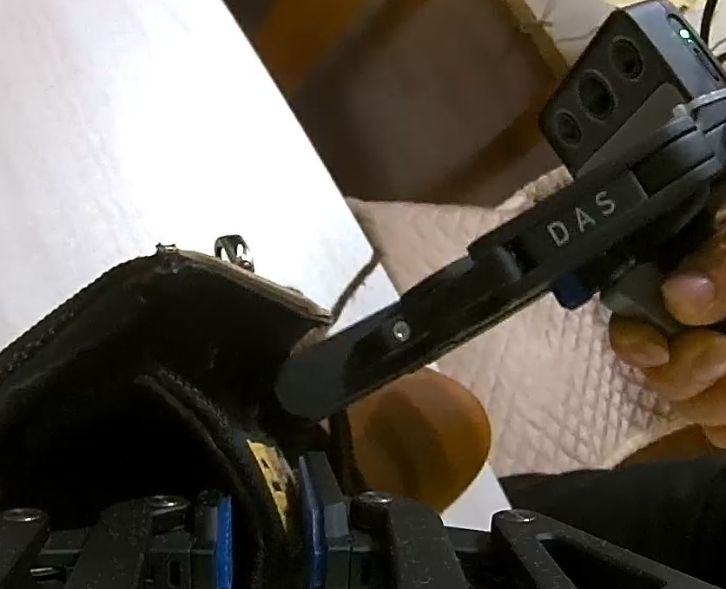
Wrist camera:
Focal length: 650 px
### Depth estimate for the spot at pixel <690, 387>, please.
217 millimeters

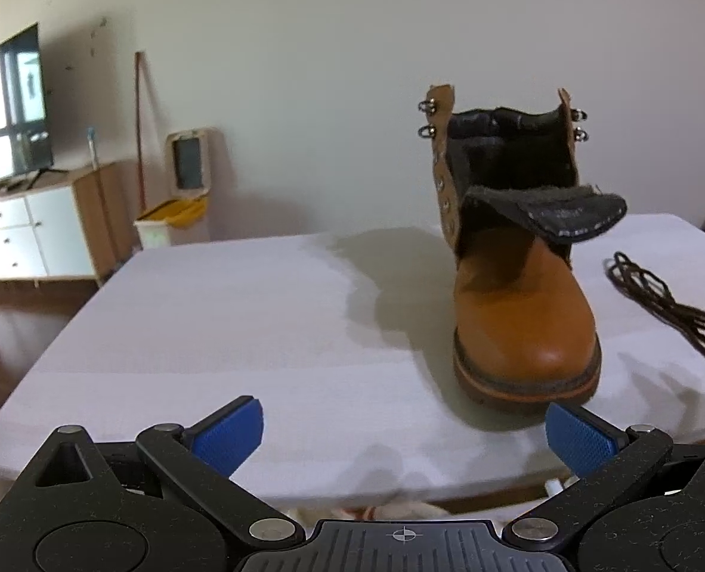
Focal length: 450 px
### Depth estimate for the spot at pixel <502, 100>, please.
1436 millimeters

